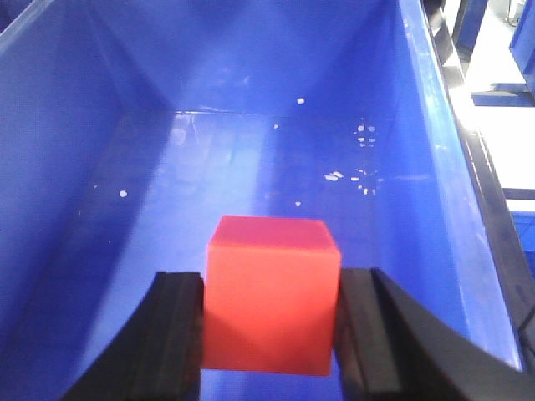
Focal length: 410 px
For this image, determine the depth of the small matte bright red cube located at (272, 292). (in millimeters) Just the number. 104
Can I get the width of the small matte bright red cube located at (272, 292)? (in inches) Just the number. 1.3
